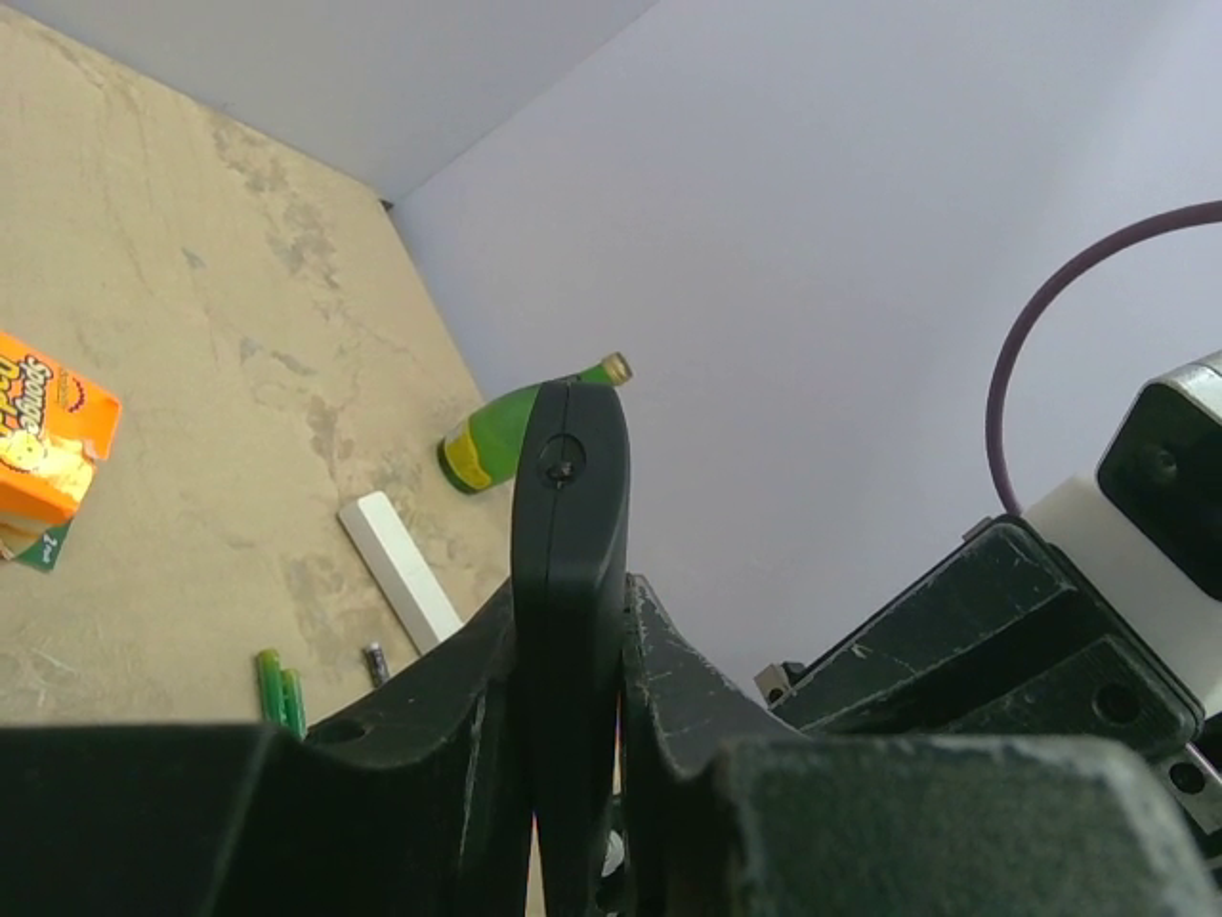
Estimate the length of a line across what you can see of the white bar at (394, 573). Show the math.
Real size ≈ 3.6 cm
Opposite edges: (379, 583), (423, 556)
Size in pixels = √((423 - 379)² + (583 - 556)²) = 52 px
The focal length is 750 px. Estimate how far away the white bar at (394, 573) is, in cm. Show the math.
Distance = focal length · real size / size in pixels = 750 · 3.6 / 52 = 51.9 cm
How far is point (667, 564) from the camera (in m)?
0.810
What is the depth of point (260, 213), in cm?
61.2
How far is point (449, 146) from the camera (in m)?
0.846
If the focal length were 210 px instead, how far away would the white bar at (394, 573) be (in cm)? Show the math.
Distance = focal length · real size / size in pixels = 210 · 3.6 / 52 = 14.5 cm
